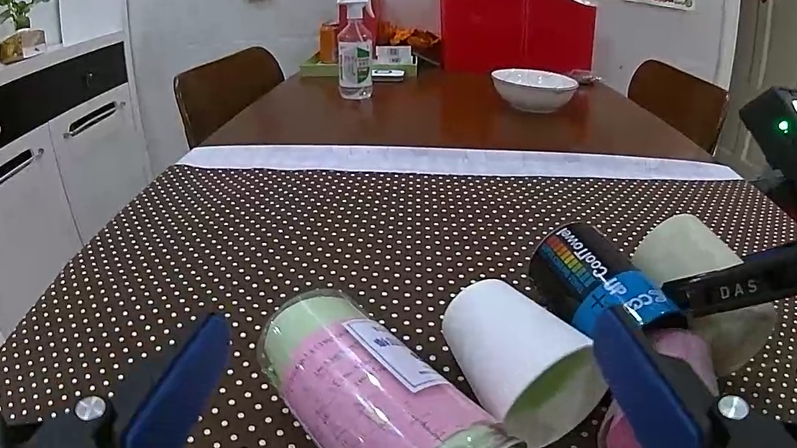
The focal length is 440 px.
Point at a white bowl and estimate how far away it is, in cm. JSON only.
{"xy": [534, 88], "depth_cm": 77.1}
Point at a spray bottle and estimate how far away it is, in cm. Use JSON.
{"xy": [354, 52], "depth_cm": 82.4}
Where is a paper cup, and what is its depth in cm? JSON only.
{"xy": [521, 362], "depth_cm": 19.8}
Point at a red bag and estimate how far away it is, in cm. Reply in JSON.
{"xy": [518, 16], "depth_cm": 108.2}
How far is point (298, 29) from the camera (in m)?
1.303
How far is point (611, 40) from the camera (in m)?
1.276
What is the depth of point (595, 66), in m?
1.317
